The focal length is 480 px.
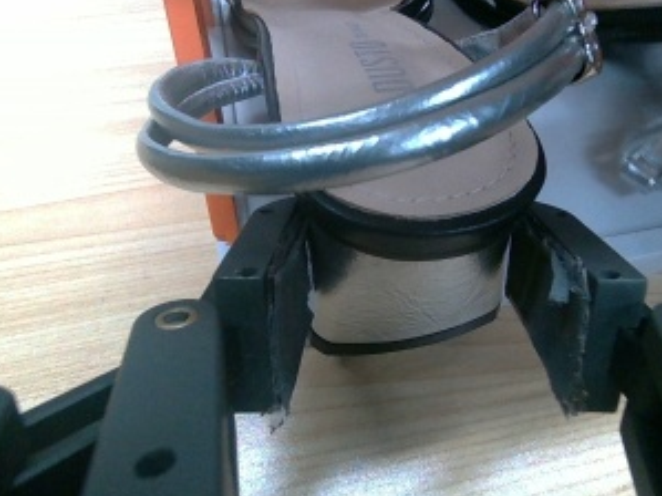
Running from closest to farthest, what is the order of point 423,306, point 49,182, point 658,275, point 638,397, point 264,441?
1. point 638,397
2. point 423,306
3. point 264,441
4. point 658,275
5. point 49,182

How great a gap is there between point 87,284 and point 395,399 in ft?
0.308

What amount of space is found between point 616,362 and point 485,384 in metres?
0.057

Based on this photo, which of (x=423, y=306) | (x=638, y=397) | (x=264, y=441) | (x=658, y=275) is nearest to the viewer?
(x=638, y=397)

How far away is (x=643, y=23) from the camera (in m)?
0.155

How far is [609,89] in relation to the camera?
18.0cm

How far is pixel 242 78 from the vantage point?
0.123 metres

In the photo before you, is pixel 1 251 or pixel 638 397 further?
pixel 1 251

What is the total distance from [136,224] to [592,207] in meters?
0.147

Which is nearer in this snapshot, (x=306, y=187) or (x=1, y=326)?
(x=306, y=187)

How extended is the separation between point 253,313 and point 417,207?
0.032 metres

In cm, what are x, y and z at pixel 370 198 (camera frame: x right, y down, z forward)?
(0.7, -0.9, 8.2)

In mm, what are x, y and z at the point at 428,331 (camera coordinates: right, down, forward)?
(20, 17, 98)

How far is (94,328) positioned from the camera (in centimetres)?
13.8

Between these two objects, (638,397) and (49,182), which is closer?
(638,397)

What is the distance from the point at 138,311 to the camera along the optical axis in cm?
14.1

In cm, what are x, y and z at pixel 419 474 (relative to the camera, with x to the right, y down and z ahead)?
(2.2, 5.5, 11.5)

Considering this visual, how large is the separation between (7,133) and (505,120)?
178 mm

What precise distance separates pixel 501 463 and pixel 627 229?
0.086 metres

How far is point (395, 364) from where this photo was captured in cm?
13.1

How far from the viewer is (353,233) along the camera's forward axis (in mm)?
84

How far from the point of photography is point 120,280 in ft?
0.481

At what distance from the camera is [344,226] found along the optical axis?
0.084 metres
